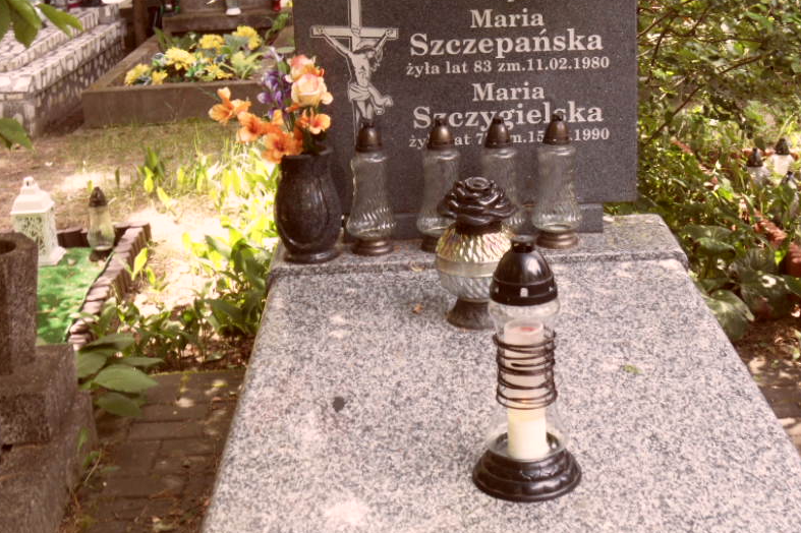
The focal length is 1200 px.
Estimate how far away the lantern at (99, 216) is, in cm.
446.5
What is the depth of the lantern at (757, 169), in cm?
526.8
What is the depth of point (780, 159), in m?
5.419
